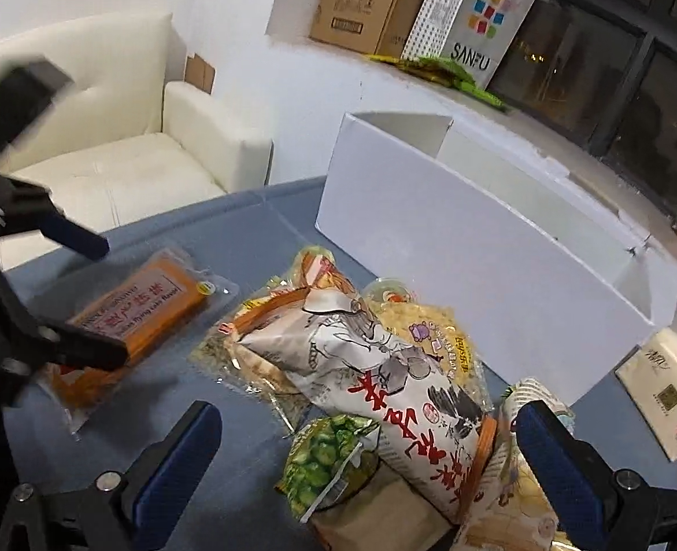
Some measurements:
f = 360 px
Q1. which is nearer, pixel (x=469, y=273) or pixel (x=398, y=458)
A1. Pixel (x=398, y=458)

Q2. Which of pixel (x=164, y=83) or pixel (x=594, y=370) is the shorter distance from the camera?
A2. Pixel (x=594, y=370)

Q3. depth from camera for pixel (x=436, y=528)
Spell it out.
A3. Fifteen centimetres

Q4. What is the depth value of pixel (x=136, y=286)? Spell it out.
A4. Twenty-one centimetres

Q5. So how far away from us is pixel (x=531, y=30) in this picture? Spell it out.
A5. Seventy-three centimetres

